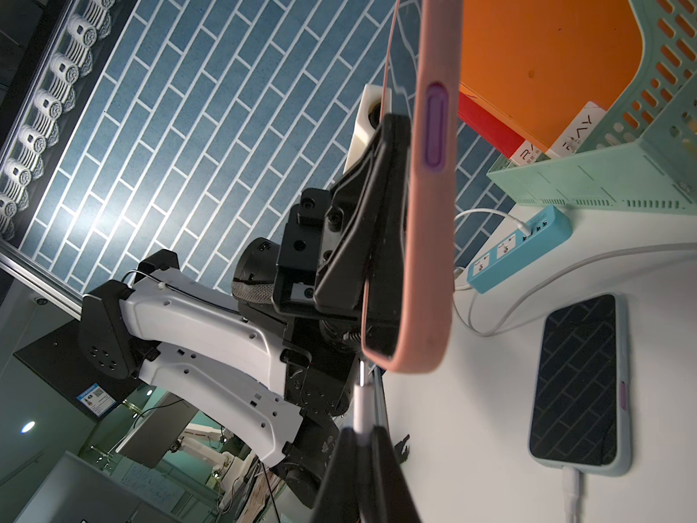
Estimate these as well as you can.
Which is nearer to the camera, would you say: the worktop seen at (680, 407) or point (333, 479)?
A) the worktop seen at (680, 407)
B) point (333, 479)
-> B
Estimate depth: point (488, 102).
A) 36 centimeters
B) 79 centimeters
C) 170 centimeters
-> A
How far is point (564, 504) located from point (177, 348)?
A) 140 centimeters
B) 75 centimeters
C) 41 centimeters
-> C
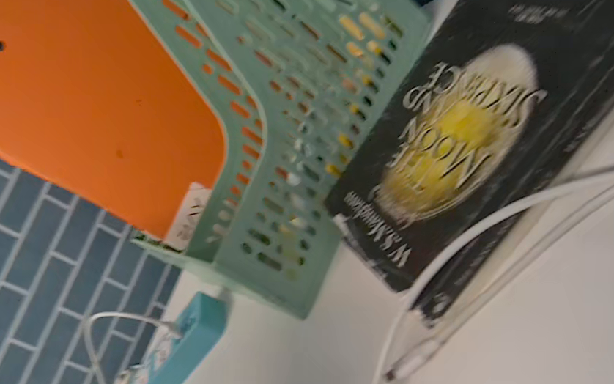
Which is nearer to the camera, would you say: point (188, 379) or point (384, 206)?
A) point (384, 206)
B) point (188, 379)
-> A
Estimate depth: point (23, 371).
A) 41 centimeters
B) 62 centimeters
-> B
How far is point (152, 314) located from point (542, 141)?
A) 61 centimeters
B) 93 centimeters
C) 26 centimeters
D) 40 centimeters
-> A
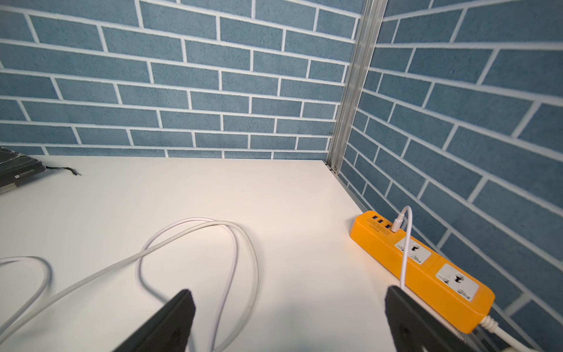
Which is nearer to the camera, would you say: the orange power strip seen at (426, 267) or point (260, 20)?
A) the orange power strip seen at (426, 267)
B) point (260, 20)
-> A
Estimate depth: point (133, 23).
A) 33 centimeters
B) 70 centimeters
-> A
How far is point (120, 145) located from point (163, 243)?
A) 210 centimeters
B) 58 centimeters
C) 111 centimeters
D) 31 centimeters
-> D
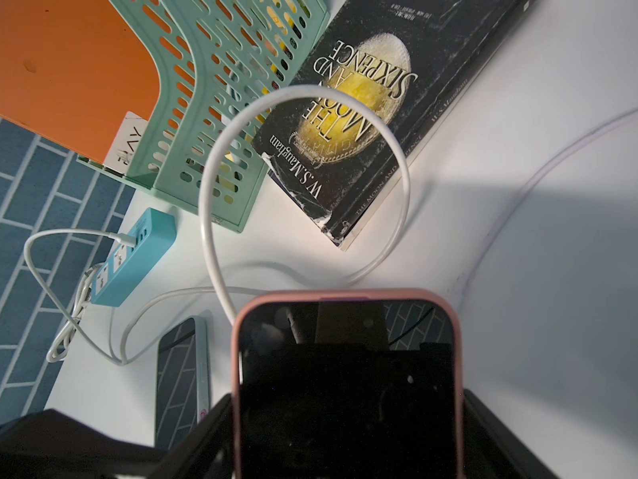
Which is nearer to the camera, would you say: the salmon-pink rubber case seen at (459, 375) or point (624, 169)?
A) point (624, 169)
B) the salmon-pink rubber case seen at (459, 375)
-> B
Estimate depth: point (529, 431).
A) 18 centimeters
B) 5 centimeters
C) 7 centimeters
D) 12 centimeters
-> D
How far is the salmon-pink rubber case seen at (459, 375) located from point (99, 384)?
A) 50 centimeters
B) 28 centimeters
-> A
